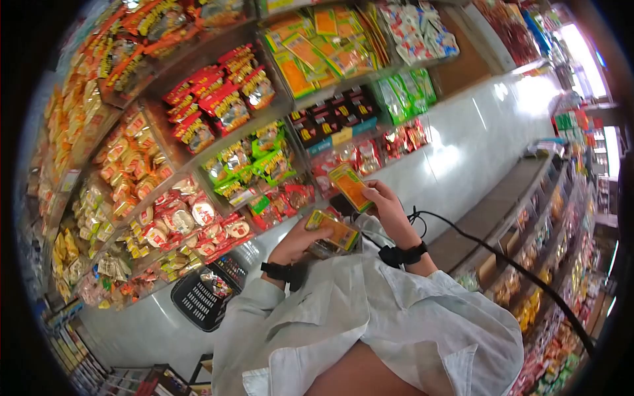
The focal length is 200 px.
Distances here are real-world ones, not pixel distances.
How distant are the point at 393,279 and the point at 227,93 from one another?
52.1 cm

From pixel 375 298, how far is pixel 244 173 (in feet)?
1.64

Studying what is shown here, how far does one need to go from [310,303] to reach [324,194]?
56.0cm

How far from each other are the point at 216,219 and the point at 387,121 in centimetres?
64.7

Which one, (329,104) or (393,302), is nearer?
(393,302)

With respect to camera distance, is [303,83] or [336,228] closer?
[303,83]

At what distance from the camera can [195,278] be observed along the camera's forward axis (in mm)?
1268

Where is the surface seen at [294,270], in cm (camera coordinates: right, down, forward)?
(-5.3, 16.5, 44.2)

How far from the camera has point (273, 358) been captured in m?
0.15

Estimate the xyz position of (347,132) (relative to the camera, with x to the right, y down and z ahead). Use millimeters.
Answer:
(101, -219, 647)

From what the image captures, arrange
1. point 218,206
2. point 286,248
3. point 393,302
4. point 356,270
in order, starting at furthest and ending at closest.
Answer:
1. point 218,206
2. point 286,248
3. point 356,270
4. point 393,302

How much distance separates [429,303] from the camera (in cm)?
23.2

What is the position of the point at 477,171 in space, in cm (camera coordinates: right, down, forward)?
(154.5, -27.0, 151.0)

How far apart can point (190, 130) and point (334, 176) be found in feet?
1.20

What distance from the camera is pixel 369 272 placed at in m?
0.35

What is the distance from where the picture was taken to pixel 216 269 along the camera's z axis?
0.97 metres

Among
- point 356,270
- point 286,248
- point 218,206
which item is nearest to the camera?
point 356,270

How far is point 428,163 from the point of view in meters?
1.50

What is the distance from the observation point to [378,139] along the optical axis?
2.509 ft

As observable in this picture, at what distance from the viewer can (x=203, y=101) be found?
1.350ft

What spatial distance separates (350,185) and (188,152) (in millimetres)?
418

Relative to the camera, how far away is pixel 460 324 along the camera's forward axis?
6.80 inches

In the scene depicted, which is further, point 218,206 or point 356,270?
point 218,206
